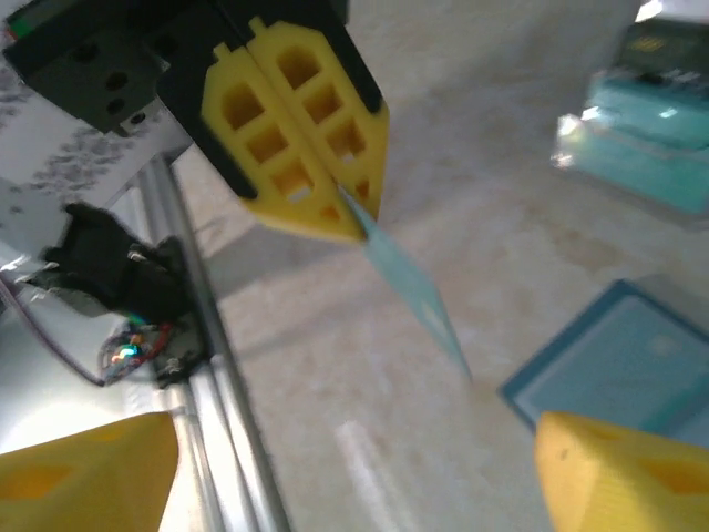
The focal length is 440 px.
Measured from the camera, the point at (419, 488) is twenty-seven centimetres away.
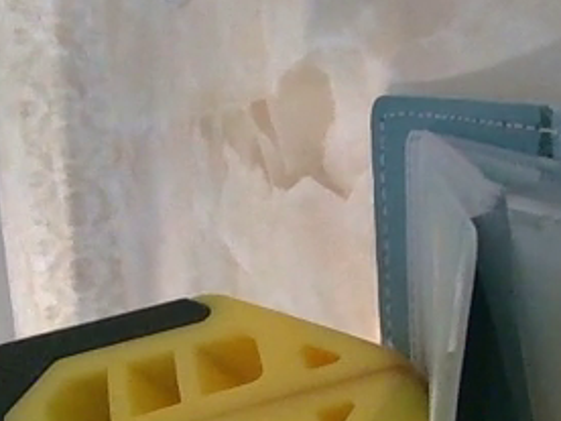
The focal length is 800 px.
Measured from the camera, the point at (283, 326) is thirteen centimetres away.
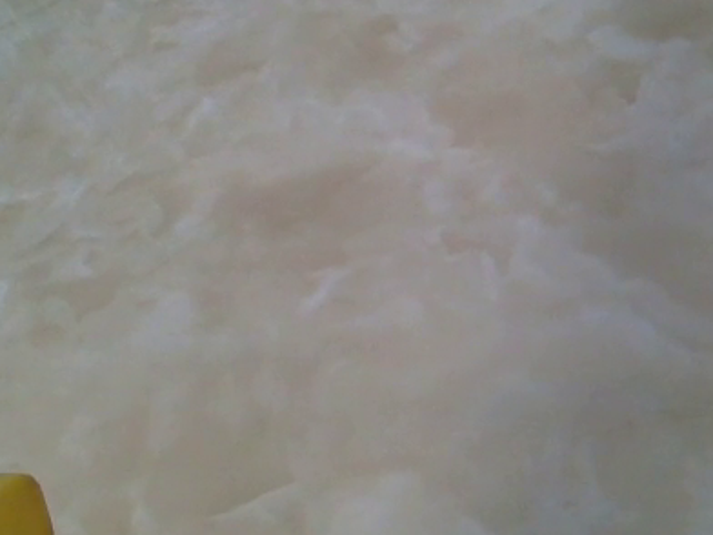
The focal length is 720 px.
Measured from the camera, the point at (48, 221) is twenty-seven centimetres away.
